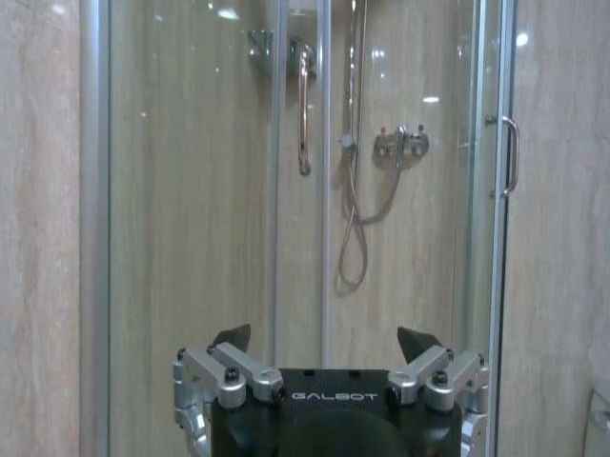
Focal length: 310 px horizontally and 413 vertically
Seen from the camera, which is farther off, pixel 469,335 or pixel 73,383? Pixel 469,335.
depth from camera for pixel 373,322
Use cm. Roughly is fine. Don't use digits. One hundred nine centimetres.
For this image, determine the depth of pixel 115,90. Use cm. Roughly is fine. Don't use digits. Fifty-five centimetres.
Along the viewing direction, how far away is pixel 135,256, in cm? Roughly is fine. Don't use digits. Fifty-four centimetres.
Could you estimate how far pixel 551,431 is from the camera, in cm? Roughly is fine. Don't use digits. Ninety-eight centimetres.
